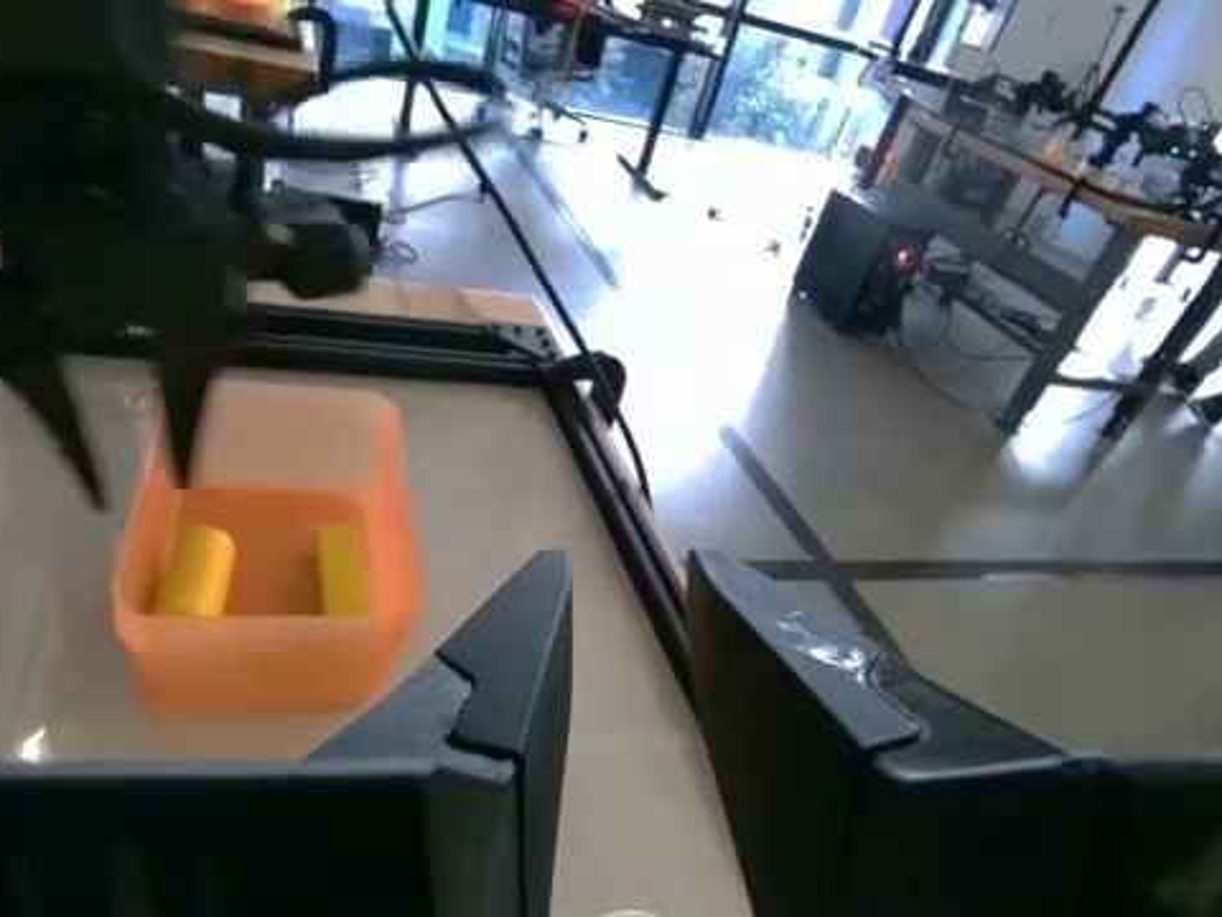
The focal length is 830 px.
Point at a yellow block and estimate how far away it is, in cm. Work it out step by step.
Location: (197, 584)
Endpoints: (169, 568), (231, 580)
Size in the image = sqrt((231 - 169)**2 + (580 - 568)**2) = 63 px
Real size ~ 2.9 cm
Distance from the camera = focal length * real size / size in the image = 830 * 2.9 / 63 = 38.2 cm
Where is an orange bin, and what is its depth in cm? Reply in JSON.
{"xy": [304, 469], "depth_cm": 49.1}
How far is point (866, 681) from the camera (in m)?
0.071
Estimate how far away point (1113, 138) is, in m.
3.203
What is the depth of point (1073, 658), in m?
1.947
